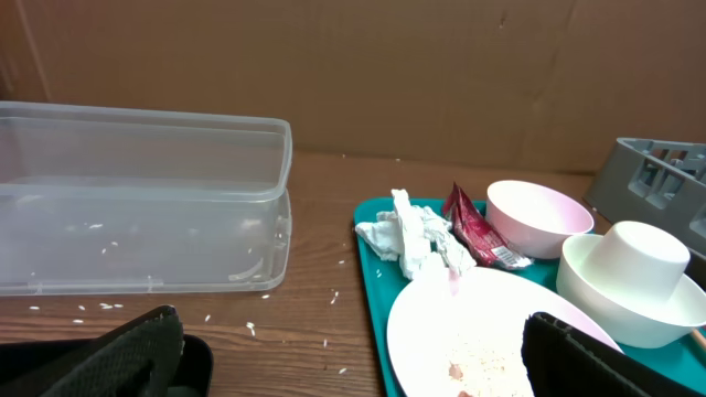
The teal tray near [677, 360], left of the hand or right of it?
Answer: right
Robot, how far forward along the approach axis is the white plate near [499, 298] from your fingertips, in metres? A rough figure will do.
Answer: around 0.18 metres
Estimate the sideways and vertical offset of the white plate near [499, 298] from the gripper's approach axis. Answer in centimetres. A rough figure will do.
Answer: 13 centimetres to the right, 15 centimetres down
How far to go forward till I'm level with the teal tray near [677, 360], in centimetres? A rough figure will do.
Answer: around 15 centimetres
